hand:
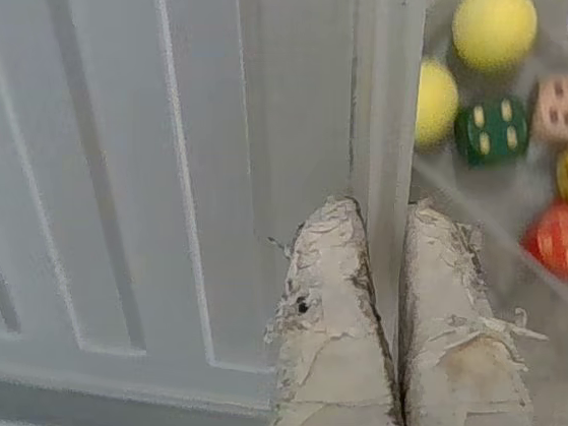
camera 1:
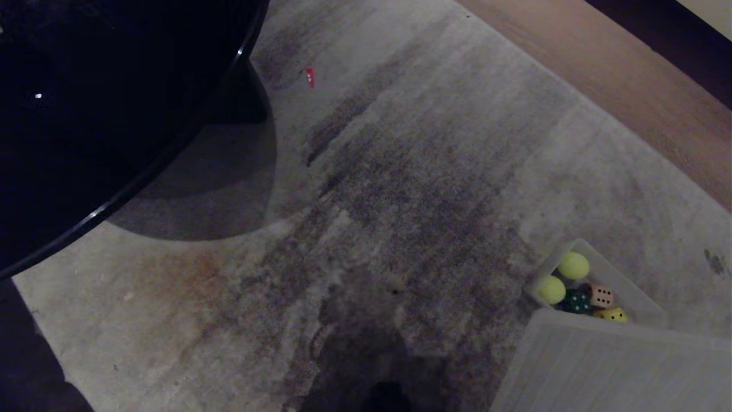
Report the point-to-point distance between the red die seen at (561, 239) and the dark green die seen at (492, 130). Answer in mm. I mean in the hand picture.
100 millimeters

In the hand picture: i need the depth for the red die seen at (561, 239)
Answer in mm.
493 millimeters

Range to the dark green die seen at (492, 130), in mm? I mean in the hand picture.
501 millimeters

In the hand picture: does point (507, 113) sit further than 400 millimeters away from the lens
yes

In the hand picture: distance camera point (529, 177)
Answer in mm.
548 millimeters

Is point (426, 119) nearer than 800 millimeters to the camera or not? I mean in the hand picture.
yes

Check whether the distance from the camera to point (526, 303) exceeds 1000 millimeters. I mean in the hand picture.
no

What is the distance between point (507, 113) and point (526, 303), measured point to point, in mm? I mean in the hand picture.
163 millimeters

